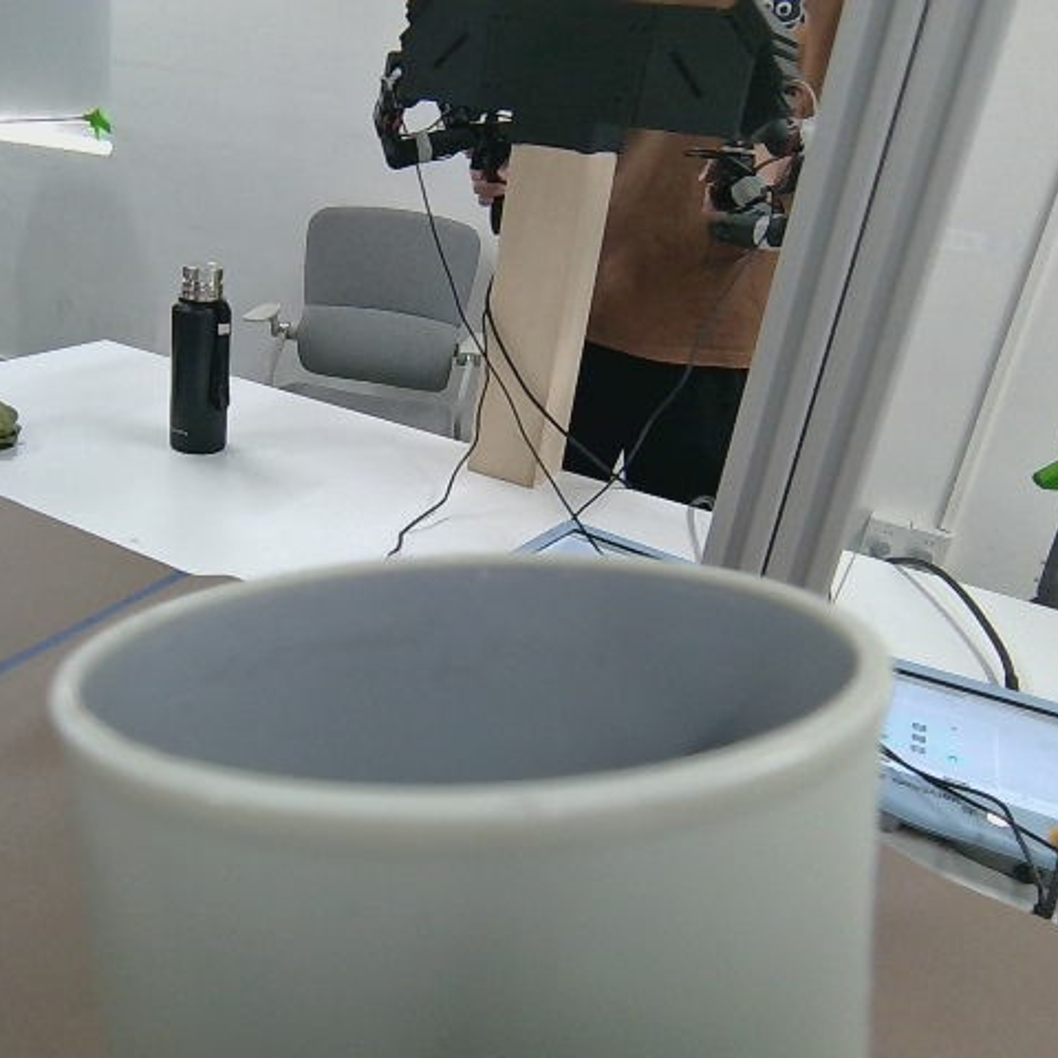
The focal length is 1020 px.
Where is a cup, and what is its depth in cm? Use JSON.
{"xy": [530, 805], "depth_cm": 8.1}
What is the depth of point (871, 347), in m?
0.449
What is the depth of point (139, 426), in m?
1.339
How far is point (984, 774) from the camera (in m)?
0.752
